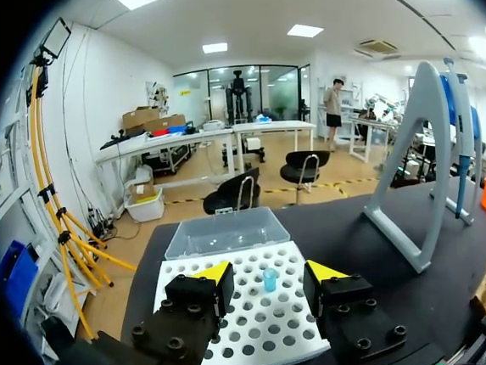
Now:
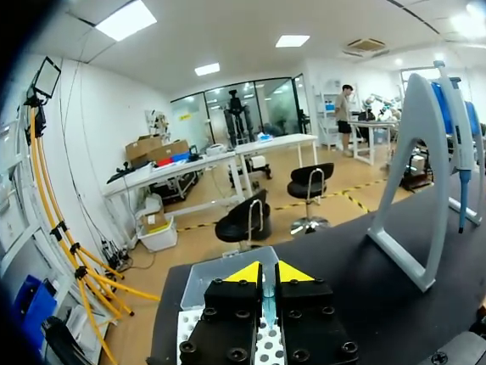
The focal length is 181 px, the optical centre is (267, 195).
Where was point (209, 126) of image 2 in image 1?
[209, 104]
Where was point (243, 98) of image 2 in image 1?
[247, 80]
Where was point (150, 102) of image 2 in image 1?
[153, 74]
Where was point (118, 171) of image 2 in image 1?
[112, 138]
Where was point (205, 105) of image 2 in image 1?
[207, 83]
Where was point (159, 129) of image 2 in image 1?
[159, 101]
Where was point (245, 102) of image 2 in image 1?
[248, 84]
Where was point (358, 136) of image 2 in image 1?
[356, 133]
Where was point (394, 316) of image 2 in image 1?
[391, 293]
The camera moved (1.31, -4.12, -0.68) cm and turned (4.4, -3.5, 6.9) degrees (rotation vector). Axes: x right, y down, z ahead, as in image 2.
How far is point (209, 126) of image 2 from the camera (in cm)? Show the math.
Same point in image 1: (209, 104)
Lens distortion: too large to triangulate
Depth by eye ≈ 521.4 cm
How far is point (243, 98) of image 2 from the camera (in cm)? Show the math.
Same point in image 1: (247, 80)
Lens distortion: too large to triangulate
Depth by eye ≈ 504.8 cm
